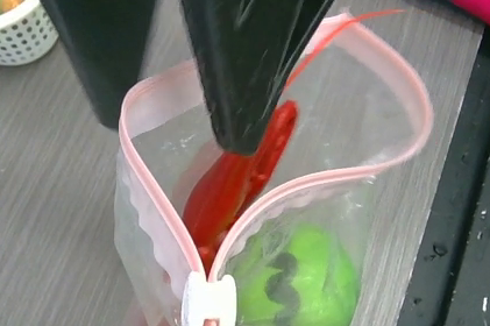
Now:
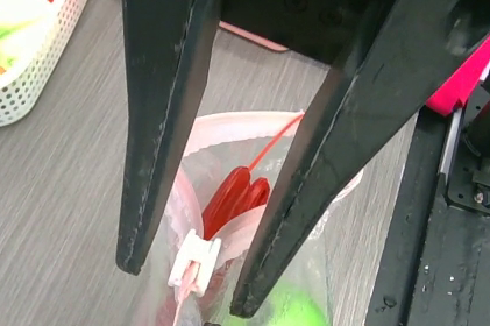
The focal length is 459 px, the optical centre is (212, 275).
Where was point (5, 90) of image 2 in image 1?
[25, 22]
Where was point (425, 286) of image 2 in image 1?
[481, 233]
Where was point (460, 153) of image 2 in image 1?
out of view
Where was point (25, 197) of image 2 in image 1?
[51, 140]
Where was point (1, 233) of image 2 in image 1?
[29, 179]
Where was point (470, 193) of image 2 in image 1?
out of view
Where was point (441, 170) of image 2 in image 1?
out of view
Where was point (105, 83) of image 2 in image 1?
hidden
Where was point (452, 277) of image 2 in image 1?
out of view
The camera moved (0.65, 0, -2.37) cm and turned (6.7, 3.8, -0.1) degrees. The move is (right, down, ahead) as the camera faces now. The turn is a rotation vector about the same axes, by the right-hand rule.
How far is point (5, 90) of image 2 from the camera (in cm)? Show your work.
Same point in image 1: (25, 22)
Lens distortion: small
Without the rotation = (25, 22) rotated by (-6.7, -3.8, 0.1) degrees = (0, 82)
Parallax in y = 82 − 90 = -8 px, too small to triangulate
Estimated depth ≈ 49.4 cm
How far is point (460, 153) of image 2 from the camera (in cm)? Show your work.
Same point in image 1: out of view, so can't triangulate
Estimated depth ≈ 54.9 cm
